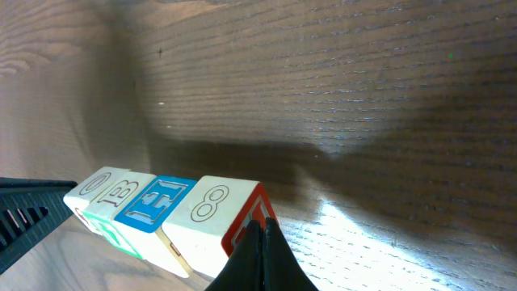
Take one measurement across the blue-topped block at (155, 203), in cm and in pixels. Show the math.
True size ≈ 2.8 cm
Edge pixels: (132, 226), (181, 178)
Size in the image = sqrt((181 - 132)^2 + (226 - 178)^2) = 69 px
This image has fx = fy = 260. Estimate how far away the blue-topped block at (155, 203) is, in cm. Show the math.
Depth = focal length * true size / size in the image = 260 * 2.8 / 69 = 10.6 cm
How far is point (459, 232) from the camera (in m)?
0.09
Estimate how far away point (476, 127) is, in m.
0.08
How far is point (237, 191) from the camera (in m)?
0.10
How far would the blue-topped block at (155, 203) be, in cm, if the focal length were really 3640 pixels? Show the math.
Depth = focal length * true size / size in the image = 3640 * 2.8 / 69 = 147.7 cm
